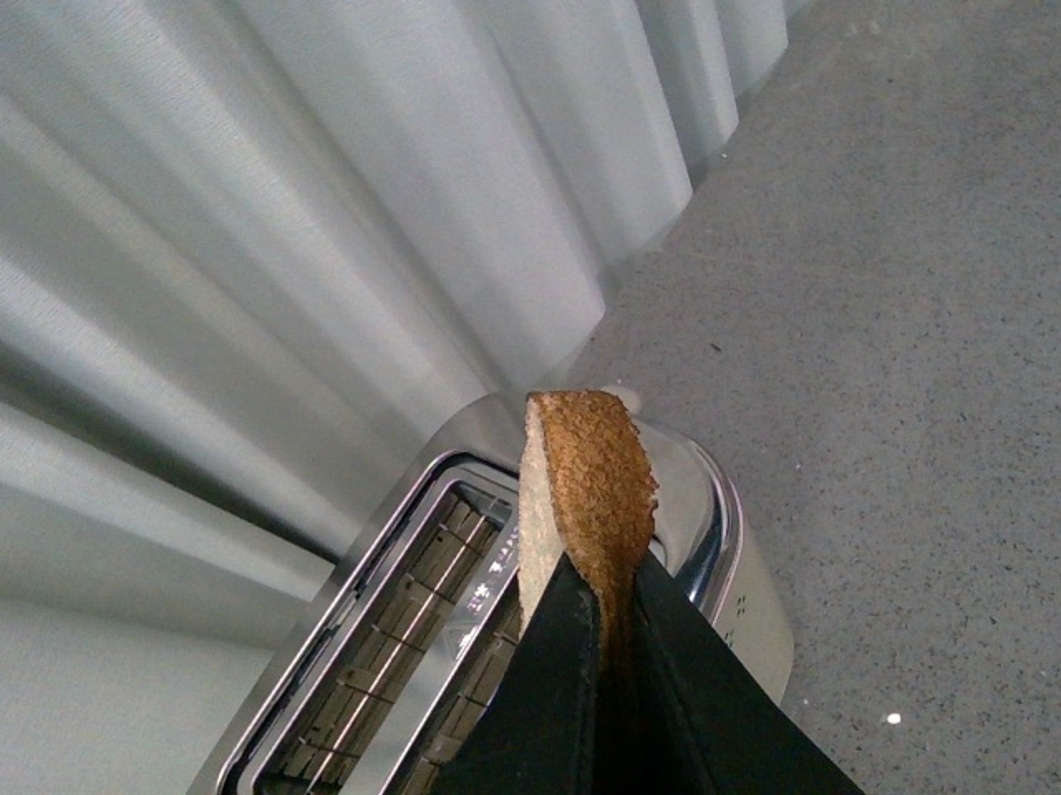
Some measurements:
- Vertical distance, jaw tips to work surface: 12.2 inches
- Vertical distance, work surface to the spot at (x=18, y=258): 12.9 inches
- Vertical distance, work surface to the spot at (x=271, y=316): 8.1 inches
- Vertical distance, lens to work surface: 15.6 inches
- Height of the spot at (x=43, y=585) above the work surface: 9.0 inches
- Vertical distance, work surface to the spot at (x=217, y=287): 9.4 inches
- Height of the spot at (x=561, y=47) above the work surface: 7.3 inches
